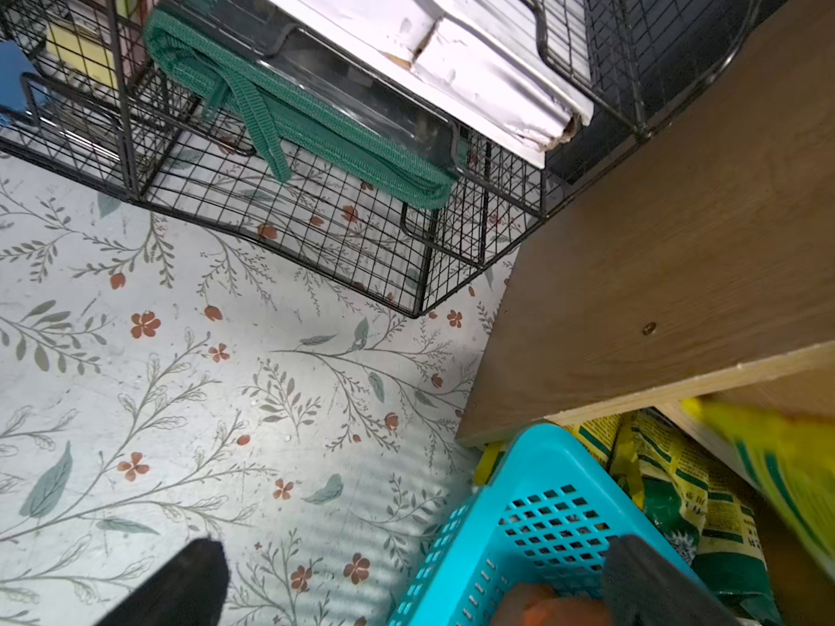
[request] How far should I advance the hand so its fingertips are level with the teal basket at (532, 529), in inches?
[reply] 5.2 inches
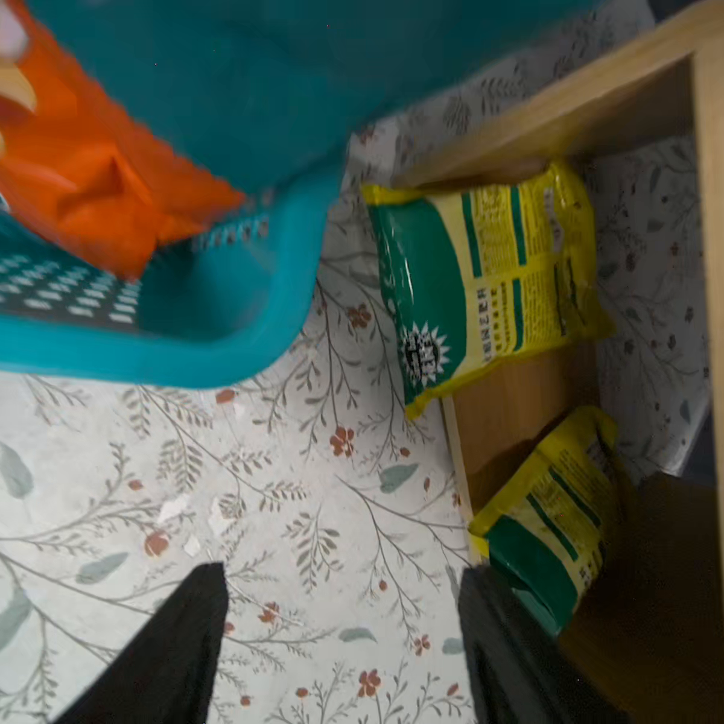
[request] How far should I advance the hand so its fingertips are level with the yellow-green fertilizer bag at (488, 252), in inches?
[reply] 7.2 inches
